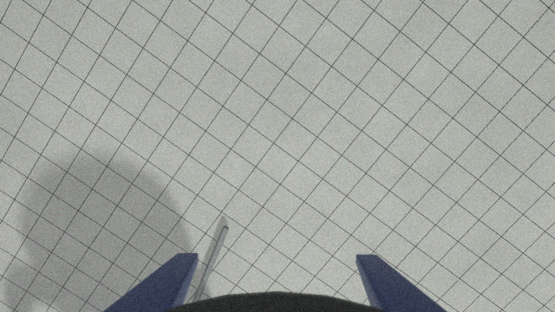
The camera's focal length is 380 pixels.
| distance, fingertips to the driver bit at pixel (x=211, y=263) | 3.5 in |
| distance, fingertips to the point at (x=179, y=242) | 3.7 in |
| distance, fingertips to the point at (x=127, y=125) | 4.4 in |
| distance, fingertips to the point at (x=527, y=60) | 5.9 in |
